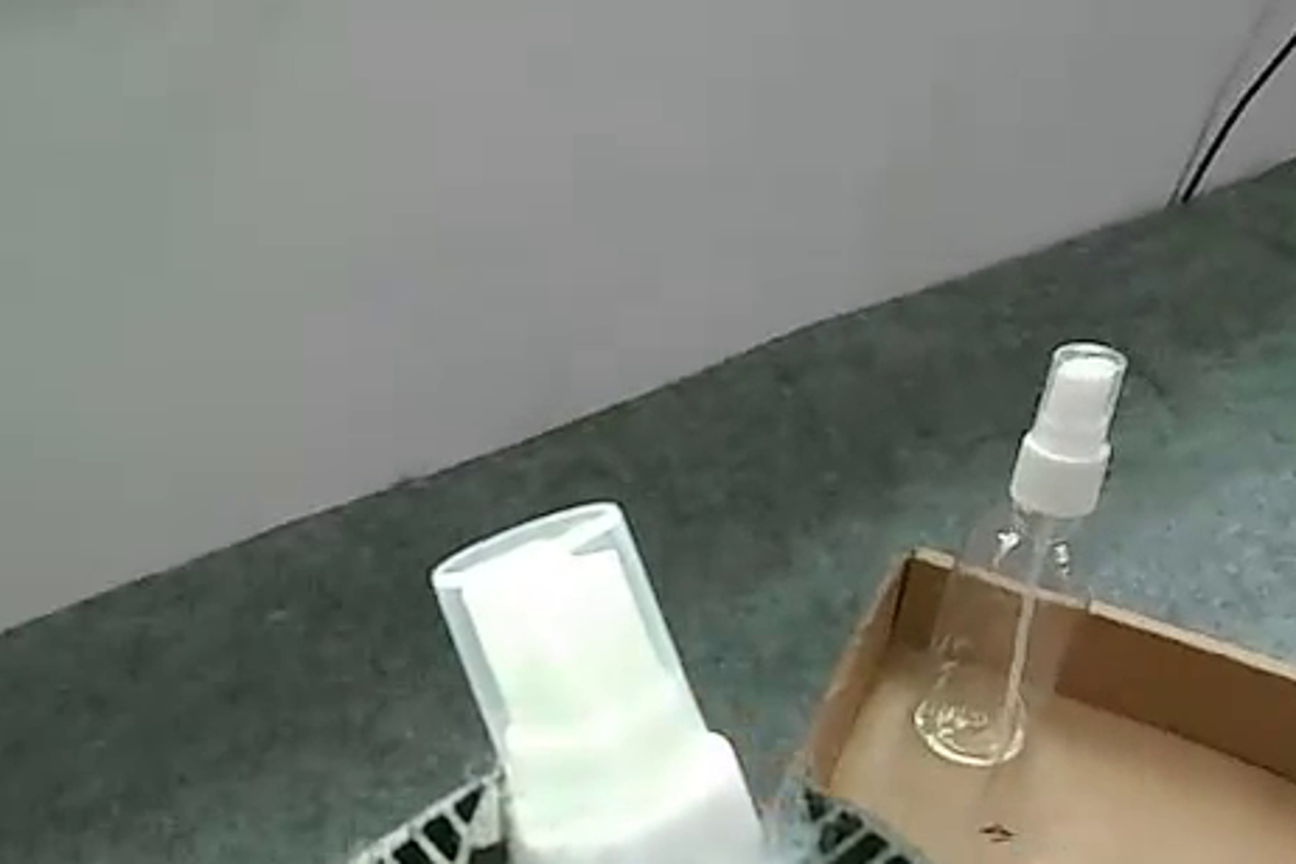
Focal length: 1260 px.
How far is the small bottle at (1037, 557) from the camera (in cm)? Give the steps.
Physical size ≈ 3.0 cm
Endpoints: (974, 532), (1076, 573)
Size in pixels = √((1076 − 974)² + (573 − 532)²) = 110 px
Distance from the camera = focal length × physical size / size in pixels = 1260 × 3.0 / 110 = 34.4 cm
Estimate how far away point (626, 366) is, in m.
0.518
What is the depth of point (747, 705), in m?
0.433
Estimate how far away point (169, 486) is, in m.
0.448
